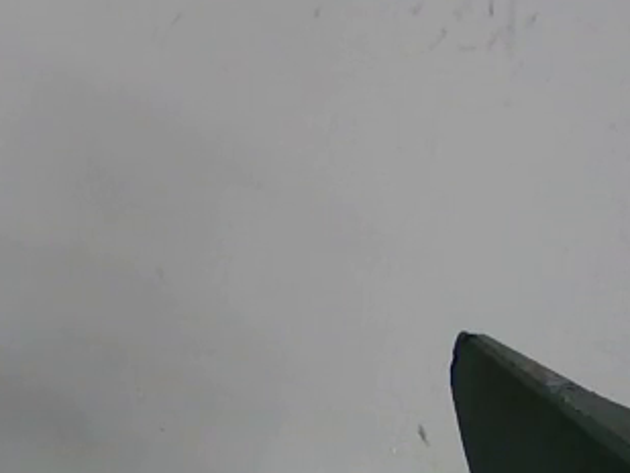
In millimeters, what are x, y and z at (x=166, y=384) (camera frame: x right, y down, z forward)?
(-54, 53, 282)

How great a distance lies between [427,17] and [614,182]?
0.362 ft

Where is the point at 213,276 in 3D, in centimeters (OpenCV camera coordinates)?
(-4.0, 1.5, 30.0)

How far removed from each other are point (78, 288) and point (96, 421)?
0.049 meters

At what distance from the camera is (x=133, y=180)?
1.007ft

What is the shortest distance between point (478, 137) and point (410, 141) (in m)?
0.031

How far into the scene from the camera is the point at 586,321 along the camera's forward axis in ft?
1.095

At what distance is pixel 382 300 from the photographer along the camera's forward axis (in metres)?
0.313

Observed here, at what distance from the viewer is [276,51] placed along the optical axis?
1.135ft

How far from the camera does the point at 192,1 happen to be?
1.134ft

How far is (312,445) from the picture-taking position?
0.286 m

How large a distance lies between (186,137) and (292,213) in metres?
0.052

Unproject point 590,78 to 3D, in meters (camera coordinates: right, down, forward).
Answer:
(0.124, -0.072, 0.385)

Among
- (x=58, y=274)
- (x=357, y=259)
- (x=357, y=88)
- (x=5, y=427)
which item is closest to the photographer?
(x=5, y=427)

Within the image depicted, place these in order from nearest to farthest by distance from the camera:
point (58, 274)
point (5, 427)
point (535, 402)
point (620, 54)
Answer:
point (535, 402) < point (5, 427) < point (58, 274) < point (620, 54)

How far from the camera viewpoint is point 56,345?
0.277 m

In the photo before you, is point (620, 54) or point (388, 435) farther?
point (620, 54)

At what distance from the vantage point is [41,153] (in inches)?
11.87

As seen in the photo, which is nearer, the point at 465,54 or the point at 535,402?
the point at 535,402

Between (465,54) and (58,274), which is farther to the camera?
(465,54)

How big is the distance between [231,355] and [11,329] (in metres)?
0.080

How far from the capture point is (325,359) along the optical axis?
29.9 centimetres

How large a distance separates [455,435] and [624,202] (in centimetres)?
13.4
